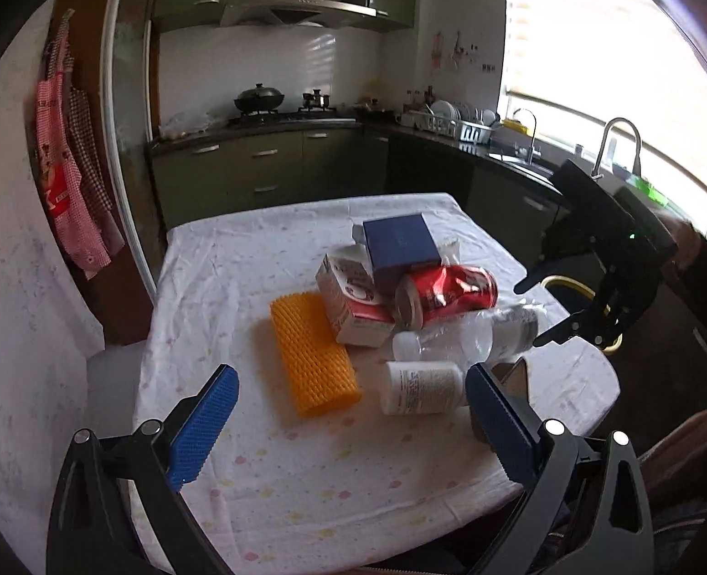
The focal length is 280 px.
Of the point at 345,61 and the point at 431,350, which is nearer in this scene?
the point at 431,350

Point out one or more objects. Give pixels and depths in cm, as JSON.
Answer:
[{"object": "table", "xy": [260, 470], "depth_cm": 18.2}]

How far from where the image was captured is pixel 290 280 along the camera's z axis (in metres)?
0.377

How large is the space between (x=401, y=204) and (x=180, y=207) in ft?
4.381

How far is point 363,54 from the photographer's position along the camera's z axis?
1.667 meters

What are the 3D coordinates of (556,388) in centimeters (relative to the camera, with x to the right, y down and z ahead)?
(24.2, 11.8, 25.2)

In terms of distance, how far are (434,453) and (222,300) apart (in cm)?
29.9

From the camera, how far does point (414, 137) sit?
124.5cm

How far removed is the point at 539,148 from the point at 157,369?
1.726 metres

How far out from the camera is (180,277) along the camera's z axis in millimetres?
359

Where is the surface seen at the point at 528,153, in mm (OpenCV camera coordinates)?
(888, -681, 1102)

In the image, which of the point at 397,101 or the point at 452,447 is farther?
the point at 397,101

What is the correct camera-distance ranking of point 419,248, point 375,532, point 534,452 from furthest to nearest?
point 419,248, point 375,532, point 534,452

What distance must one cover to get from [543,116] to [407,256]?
5.154 ft

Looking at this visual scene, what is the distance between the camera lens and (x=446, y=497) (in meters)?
0.171

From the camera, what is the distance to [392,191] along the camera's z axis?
153.4 centimetres

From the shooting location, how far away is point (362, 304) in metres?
0.278

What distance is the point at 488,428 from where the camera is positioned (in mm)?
84
